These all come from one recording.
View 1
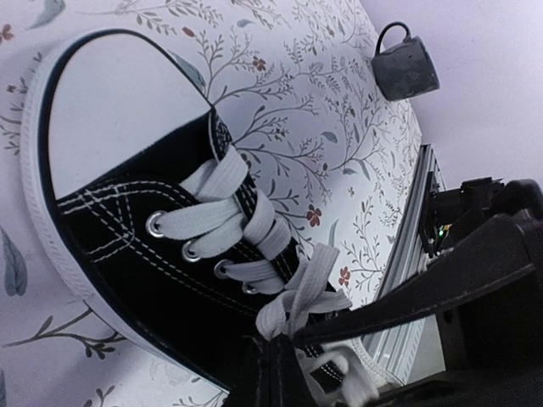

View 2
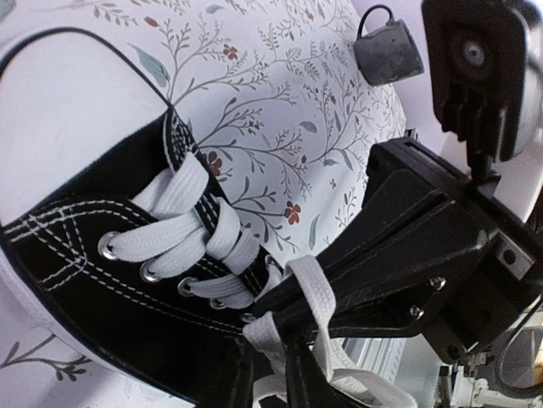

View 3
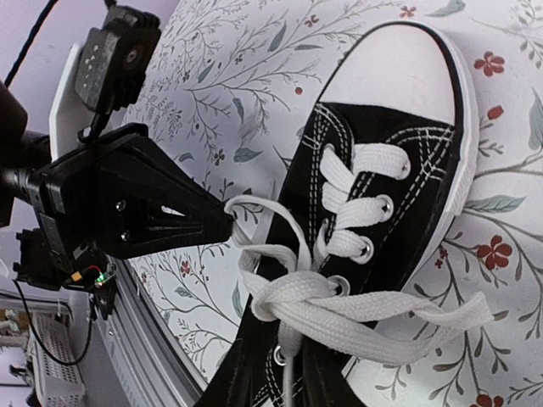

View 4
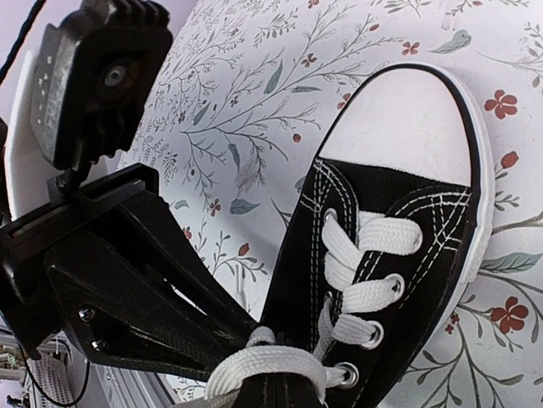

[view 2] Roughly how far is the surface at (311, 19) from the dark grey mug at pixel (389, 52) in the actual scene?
about 12.8 centimeters
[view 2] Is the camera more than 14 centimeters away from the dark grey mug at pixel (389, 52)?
yep
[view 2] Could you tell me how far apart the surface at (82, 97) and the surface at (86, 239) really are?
about 4.2 centimeters
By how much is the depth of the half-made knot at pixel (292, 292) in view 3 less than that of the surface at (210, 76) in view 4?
23.4 centimeters
